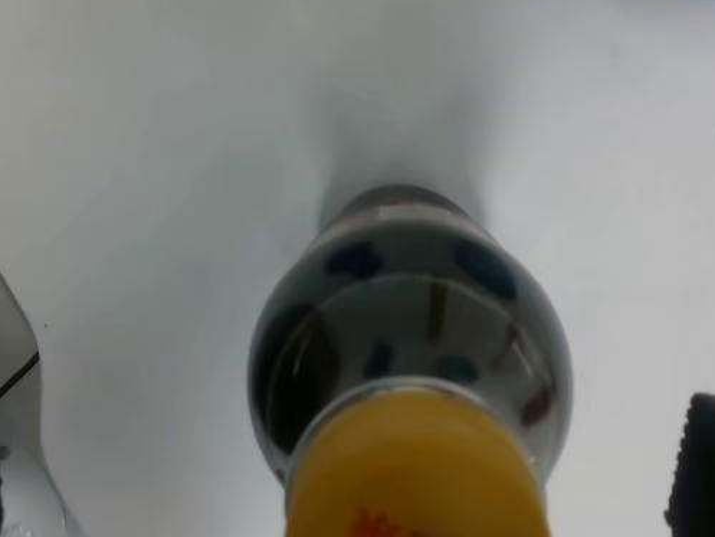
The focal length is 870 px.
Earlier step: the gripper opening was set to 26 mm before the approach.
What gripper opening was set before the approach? The gripper opening was set to 26 mm.
Which is nearer to the camera, would you say: point (663, 32) or the bottle located at (415, 326)? bottle located at (415, 326)
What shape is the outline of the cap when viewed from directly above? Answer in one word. Round
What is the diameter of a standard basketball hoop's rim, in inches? 18 inches
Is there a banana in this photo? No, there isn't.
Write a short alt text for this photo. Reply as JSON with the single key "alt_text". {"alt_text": "A close view from above of a bottle with a yellow-orange cap on a pale surface."}
